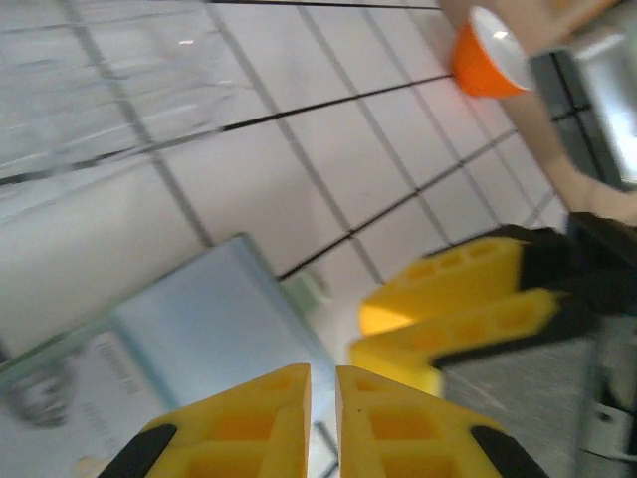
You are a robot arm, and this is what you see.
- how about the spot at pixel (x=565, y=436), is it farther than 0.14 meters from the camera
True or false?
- False.
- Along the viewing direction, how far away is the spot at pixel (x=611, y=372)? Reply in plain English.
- It's about 0.096 meters away.
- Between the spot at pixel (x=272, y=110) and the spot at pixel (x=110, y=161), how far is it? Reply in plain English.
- About 0.122 meters.
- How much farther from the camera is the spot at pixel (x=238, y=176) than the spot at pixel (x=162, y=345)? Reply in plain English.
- Roughly 0.068 meters.
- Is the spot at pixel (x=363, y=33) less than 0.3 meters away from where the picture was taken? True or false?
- False.
